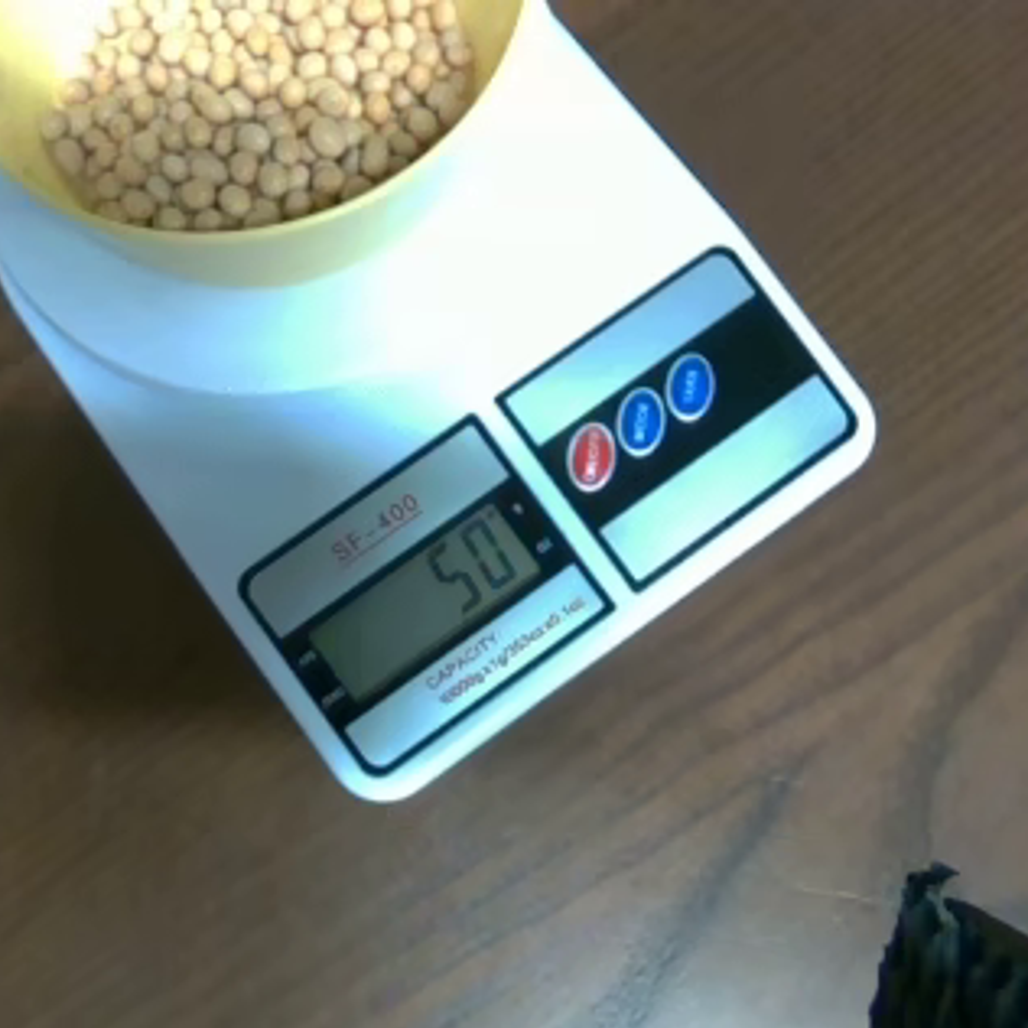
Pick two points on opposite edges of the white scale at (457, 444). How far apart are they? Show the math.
True size: about 15.0 cm
Opposite edges: (150, 507), (665, 147)
Size in pixels = sqrt((665 - 150)^2 + (507 - 147)^2) = 628 px
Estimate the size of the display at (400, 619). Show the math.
True size: about 5.1 cm
Opposite edges: (333, 667), (516, 537)
Size in pixels = sqrt((516 - 333)^2 + (667 - 537)^2) = 224 px
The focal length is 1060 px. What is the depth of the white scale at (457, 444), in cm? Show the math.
Depth = focal length * true size / size in pixels = 1060 * 15.0 / 628 = 25.3 cm
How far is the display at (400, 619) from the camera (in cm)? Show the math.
Depth = focal length * true size / size in pixels = 1060 * 5.1 / 224 = 24.1 cm
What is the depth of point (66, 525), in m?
0.266
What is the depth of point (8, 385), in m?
0.275
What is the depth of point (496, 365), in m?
0.245
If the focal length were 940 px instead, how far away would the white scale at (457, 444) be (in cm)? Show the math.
Depth = focal length * true size / size in pixels = 940 * 15.0 / 628 = 22.5 cm
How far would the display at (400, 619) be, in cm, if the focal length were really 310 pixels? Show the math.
Depth = focal length * true size / size in pixels = 310 * 5.1 / 224 = 7.1 cm
